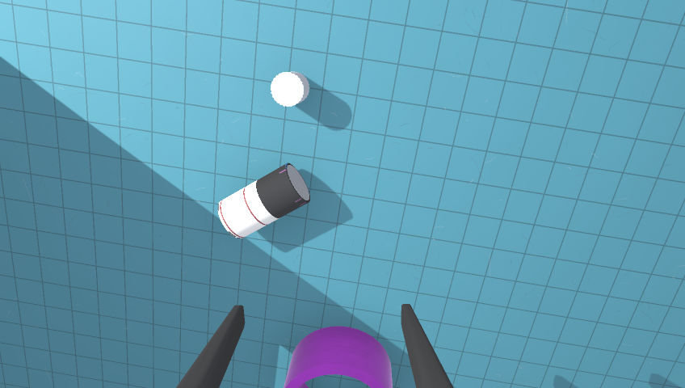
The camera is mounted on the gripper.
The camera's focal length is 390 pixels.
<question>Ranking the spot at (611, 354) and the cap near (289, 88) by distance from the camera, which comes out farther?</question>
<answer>spot at (611, 354)</answer>
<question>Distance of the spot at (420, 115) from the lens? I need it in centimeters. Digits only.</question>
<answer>28.3</answer>
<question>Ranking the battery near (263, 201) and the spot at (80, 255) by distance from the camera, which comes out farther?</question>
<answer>spot at (80, 255)</answer>
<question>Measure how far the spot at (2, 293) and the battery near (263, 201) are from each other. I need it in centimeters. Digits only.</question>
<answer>27.9</answer>
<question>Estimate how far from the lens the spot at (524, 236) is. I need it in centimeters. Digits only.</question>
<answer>30.6</answer>
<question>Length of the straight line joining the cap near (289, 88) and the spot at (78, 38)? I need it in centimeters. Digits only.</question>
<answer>16.3</answer>
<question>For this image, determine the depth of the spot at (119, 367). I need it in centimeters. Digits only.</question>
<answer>37.3</answer>
